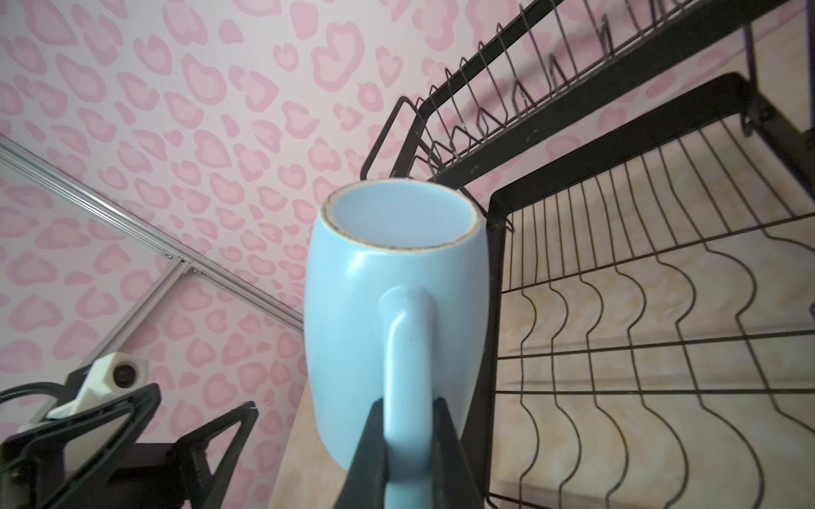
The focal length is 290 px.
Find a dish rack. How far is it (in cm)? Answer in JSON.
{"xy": [643, 400], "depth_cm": 23.8}
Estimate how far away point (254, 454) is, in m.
0.66
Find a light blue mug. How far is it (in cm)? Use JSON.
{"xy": [397, 278], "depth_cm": 8.3}
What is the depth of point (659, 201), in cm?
32.2
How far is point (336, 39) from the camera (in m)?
0.43
